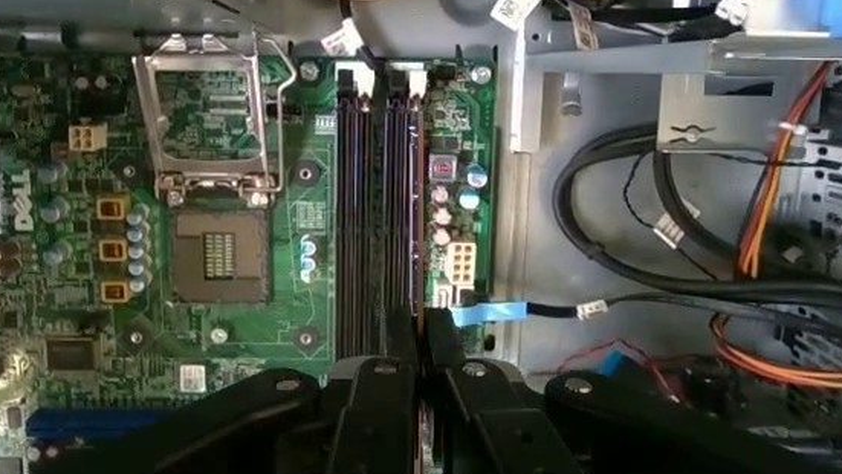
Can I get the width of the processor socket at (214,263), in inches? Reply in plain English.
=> The breadth of the processor socket at (214,263) is about 1.6 inches.
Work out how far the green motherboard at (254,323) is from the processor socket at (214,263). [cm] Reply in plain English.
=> The Euclidean distance from the green motherboard at (254,323) to the processor socket at (214,263) measures 3.3 centimeters.
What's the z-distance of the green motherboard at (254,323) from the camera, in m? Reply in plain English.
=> From where the picture was taken, the green motherboard at (254,323) is about 0.270 meters away.
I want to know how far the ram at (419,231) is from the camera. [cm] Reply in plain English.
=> From the lens, the ram at (419,231) is about 26.4 centimeters away.
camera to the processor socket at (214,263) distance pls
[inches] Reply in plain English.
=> In this image, the depth of the processor socket at (214,263) is roughly 10.4 inches.
